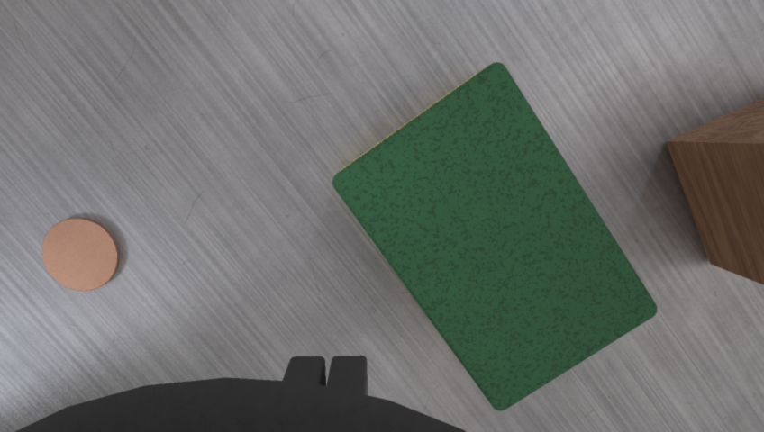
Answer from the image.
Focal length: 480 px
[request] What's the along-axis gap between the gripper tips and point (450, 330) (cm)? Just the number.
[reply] 5.2
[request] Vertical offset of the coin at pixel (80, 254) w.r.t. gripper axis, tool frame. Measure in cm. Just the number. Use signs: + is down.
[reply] -0.3
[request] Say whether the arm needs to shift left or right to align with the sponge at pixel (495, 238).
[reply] right
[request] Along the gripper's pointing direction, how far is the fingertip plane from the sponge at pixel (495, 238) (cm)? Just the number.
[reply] 5.2
